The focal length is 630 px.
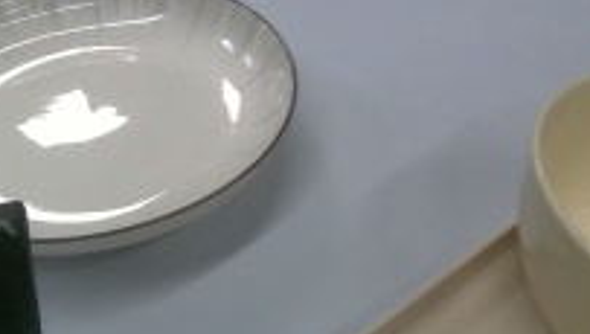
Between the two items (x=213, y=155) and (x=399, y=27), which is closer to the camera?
(x=213, y=155)

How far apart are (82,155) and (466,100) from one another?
18.5cm

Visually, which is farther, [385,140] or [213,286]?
[385,140]

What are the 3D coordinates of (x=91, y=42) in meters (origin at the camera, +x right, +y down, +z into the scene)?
(-0.102, -0.062, 0.313)

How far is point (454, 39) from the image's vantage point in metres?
0.36

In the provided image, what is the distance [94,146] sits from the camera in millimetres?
269

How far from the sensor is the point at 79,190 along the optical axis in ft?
0.82

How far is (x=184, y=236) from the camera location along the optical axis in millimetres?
243

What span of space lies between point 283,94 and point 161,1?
0.10 metres

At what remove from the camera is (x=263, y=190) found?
26.4cm

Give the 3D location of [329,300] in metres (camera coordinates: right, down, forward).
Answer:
(0.012, 0.048, 0.227)

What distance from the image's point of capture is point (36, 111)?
0.28 m

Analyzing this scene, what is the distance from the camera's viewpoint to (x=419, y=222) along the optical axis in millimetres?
257

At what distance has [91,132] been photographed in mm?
275

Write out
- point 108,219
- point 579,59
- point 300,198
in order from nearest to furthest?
point 108,219
point 300,198
point 579,59

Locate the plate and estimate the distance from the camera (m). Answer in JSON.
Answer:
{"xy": [74, 108], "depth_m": 0.284}

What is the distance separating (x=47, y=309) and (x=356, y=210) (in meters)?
0.12

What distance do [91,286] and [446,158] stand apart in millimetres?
161
